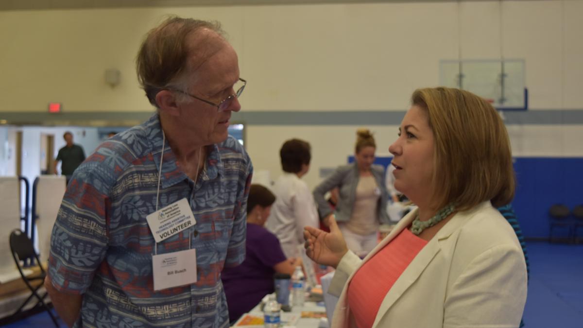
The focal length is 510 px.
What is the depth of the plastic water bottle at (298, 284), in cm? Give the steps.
Edges: (298, 266), (298, 307)
Actual span ~ 25.2 cm
Span in pixels = 307 - 266 = 41 px
Depth = focal length * actual span / span in pixels = 510 * 25.2 / 41 = 313.5 cm
